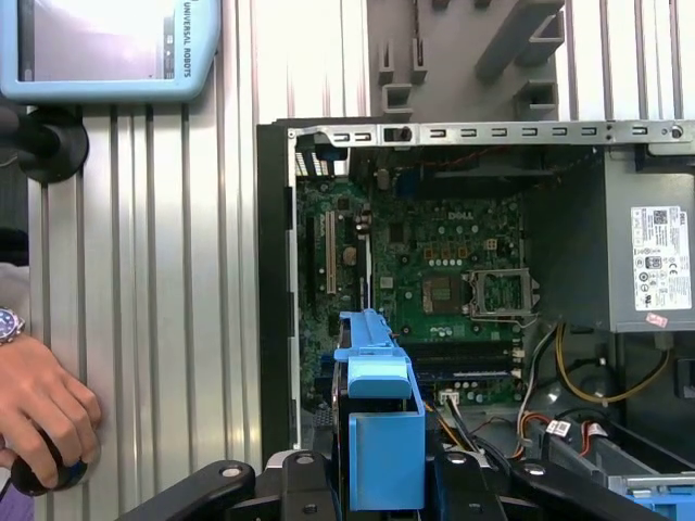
Give me the range from the camera to the motherboard @ <434, 270>. (in millimetres) Reply in plain English.
Answer: Seen from the camera, the motherboard @ <434, 270> lies at a depth of 457mm.
Give me the range from the camera to the spot at <268, 352>. (in millimetres) Reply in plain English.
Answer: Seen from the camera, the spot at <268, 352> lies at a depth of 300mm.
Give me the range from the camera to the spot at <624, 432>. (in millimetres) Reply in plain English.
Answer: Seen from the camera, the spot at <624, 432> lies at a depth of 414mm.
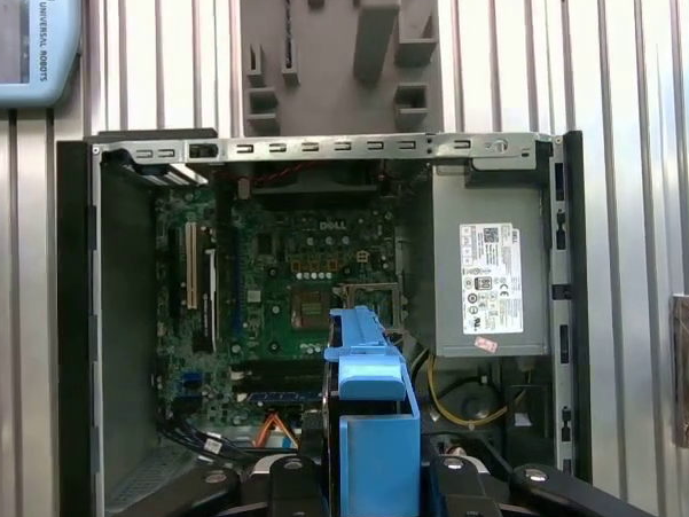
Give me the range from the camera to the spot at <123, 18>. (in millimetres) Reply in plain English.
Answer: Seen from the camera, the spot at <123, 18> lies at a depth of 483mm.
Give me the range from the camera to the power supply @ <487, 277>. (in millimetres) Reply in plain English.
Answer: Seen from the camera, the power supply @ <487, 277> lies at a depth of 322mm.
Give me the range from the camera to the motherboard @ <294, 290>. (in millimetres) Reply in plain English.
Answer: Seen from the camera, the motherboard @ <294, 290> lies at a depth of 458mm.
